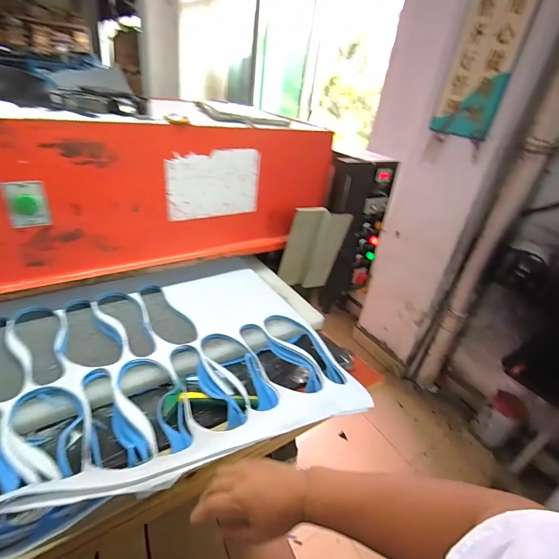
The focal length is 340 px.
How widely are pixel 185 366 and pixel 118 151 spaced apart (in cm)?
46.5

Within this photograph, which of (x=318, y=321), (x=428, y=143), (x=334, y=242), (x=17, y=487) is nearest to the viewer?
(x=17, y=487)

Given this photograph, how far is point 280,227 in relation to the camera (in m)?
1.02

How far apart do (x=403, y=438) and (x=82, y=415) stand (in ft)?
5.66

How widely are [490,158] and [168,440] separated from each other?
1.57 metres

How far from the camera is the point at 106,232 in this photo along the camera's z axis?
0.76m

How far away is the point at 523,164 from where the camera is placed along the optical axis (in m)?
1.37

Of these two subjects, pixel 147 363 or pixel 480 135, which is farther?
pixel 480 135

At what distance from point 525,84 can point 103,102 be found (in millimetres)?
1412

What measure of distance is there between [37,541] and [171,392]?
26.8 cm

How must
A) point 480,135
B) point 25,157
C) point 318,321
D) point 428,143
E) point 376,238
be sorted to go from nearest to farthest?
point 25,157, point 318,321, point 376,238, point 480,135, point 428,143

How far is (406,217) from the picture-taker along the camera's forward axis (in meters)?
1.87

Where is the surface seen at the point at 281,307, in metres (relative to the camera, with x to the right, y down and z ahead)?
(0.004, 0.075, 0.899)

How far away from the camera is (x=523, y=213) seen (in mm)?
1496

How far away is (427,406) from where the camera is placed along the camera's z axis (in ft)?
6.55

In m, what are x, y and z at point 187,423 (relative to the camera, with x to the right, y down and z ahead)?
(-0.162, 0.254, 0.600)

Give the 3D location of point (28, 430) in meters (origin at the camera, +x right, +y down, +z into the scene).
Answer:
(-0.419, 0.253, 0.569)

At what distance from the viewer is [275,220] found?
1.00 metres

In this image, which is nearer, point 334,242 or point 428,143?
point 334,242

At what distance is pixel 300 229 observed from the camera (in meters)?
1.00

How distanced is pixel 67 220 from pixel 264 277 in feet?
1.68

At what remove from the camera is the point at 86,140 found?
666 millimetres

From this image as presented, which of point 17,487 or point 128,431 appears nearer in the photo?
point 17,487
